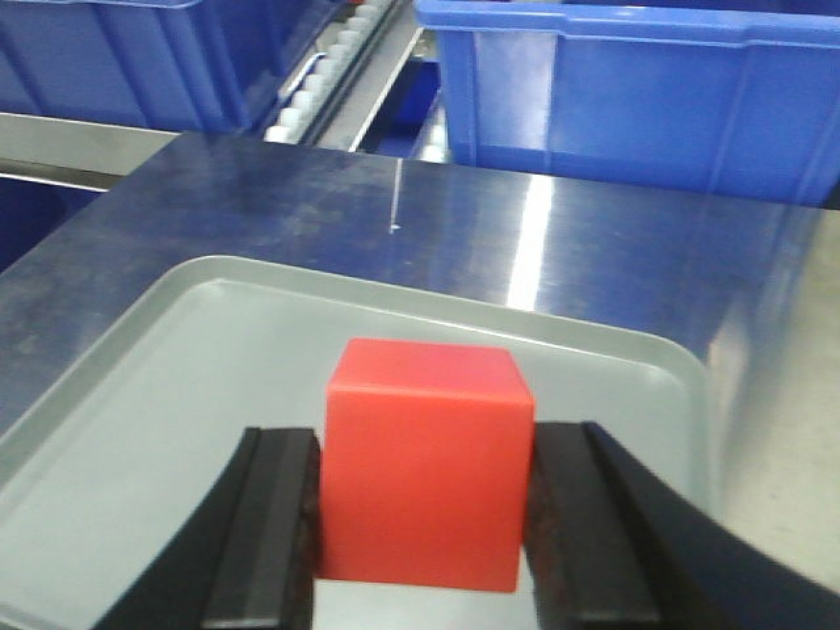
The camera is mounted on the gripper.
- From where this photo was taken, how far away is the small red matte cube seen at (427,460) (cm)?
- The depth is 10.3 cm.
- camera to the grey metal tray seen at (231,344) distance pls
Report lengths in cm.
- Somewhere near 39.1 cm.
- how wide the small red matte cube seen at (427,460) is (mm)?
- My estimate is 32 mm.
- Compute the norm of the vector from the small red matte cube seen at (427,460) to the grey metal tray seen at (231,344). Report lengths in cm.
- The distance is about 31.0 cm.
